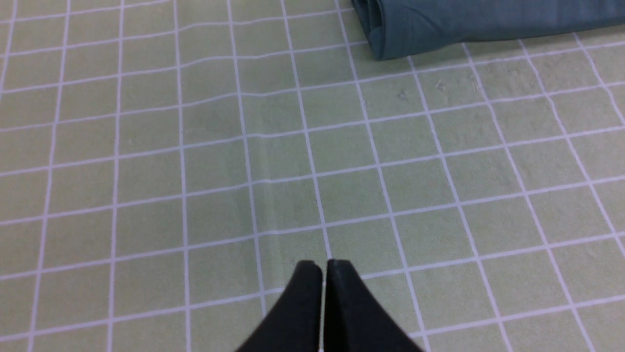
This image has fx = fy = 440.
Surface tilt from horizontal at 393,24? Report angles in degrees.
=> 25
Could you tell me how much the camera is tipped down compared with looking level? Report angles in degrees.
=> 63
